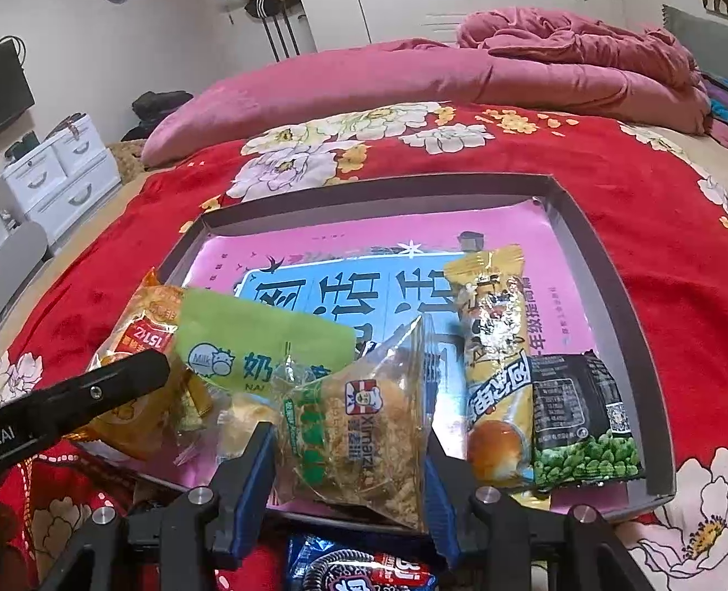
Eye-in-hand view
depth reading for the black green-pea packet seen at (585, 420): 0.100 metres.
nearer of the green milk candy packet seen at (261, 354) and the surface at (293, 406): The surface at (293, 406).
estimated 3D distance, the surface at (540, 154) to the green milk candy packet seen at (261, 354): 0.304 metres.
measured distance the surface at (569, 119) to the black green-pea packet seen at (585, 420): 0.420 metres.
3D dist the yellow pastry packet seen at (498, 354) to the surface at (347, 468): 0.071 metres.
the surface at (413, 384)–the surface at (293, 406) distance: 0.037 metres.
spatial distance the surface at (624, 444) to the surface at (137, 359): 0.197 metres.
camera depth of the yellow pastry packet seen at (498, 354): 0.121 metres.
